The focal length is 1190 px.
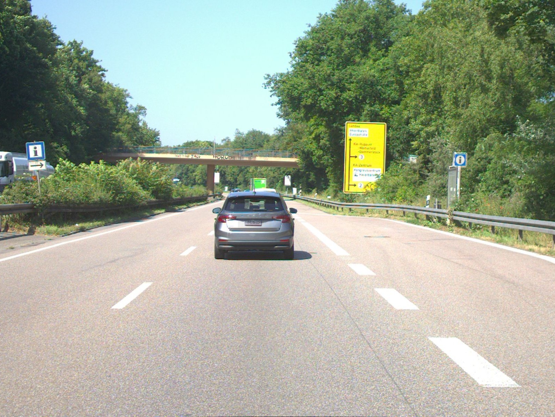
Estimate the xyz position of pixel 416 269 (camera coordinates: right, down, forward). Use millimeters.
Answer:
(2619, 1146, 22446)

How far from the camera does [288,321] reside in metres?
13.7

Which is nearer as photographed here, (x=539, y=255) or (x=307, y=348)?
(x=307, y=348)

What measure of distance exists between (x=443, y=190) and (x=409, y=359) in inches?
2023

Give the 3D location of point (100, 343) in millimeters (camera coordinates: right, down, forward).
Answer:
(-1725, 1302, 11586)

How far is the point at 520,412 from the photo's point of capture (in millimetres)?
8260

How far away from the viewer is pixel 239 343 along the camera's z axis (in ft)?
39.1

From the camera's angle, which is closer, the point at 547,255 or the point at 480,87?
the point at 547,255

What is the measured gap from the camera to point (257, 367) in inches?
402

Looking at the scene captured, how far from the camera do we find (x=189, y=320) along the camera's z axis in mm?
13783

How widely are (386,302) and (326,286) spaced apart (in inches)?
105

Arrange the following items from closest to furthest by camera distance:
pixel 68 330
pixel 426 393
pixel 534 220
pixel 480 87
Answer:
pixel 426 393
pixel 68 330
pixel 534 220
pixel 480 87

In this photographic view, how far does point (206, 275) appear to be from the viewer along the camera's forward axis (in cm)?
2065

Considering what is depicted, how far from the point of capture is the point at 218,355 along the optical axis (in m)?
10.9

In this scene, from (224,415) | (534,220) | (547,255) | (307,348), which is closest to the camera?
(224,415)

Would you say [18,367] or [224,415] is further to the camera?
[18,367]

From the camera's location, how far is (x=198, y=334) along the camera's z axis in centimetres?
1254

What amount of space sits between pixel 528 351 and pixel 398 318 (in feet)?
9.68

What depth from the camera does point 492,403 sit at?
28.2 ft

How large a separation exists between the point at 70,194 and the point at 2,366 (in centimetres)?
3385

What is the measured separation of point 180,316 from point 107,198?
3511cm

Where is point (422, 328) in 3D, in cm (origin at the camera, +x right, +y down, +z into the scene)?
(161, 132, 1320)

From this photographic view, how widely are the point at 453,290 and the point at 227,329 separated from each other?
5.94 meters
